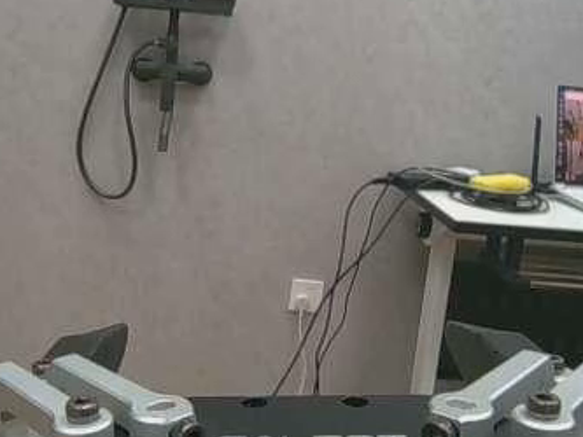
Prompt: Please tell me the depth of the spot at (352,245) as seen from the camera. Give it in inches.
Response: ~70.2in

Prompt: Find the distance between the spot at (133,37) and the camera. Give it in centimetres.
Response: ~160.6cm

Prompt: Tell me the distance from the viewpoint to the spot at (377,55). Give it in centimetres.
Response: ~168.2cm

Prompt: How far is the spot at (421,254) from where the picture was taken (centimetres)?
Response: ~179.2cm

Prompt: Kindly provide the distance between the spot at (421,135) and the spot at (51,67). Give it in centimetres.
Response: ~92.3cm

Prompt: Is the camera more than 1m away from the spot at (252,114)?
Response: yes

